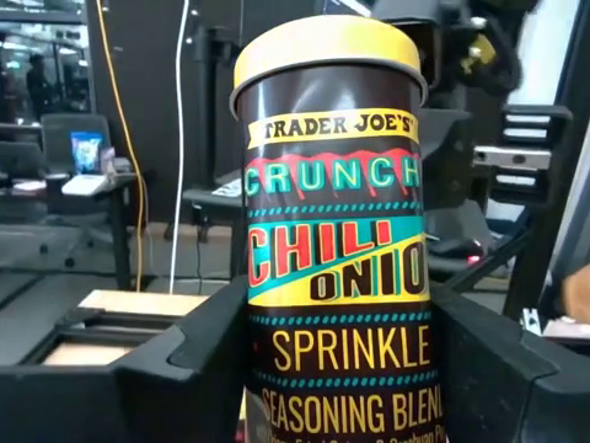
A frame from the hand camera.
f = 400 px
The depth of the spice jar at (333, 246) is 8 cm.
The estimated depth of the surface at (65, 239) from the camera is 313 cm.
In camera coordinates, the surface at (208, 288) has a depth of 245 cm.
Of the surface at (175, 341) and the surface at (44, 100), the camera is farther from the surface at (44, 100).
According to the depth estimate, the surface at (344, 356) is 8 cm from the camera.
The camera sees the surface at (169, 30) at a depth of 213 cm.
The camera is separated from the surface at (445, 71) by 24 cm.
